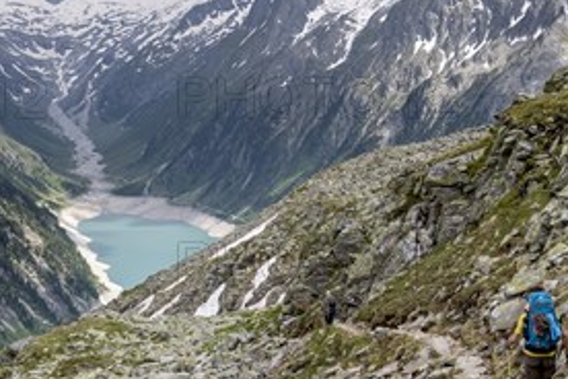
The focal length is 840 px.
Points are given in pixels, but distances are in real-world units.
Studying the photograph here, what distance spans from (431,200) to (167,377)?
19681mm

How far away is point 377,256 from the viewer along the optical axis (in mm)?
54945

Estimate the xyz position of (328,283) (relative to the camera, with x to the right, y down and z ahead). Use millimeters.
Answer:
(3309, 6821, 61331)

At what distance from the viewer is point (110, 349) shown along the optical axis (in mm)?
66820

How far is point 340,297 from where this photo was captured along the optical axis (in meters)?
55.4

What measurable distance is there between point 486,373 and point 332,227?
4390 centimetres

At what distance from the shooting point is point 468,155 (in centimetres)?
5662

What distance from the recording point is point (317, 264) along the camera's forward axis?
63121mm

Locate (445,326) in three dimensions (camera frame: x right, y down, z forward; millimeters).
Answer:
(6970, 5891, 35654)

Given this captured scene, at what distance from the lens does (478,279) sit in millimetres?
38024

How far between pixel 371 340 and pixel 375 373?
4.89 metres

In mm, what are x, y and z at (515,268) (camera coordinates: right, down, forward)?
(10181, 3498, 36003)

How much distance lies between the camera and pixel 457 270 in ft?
136

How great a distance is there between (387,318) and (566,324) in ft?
54.5

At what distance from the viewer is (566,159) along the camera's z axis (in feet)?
139

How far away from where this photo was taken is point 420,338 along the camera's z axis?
35081 millimetres
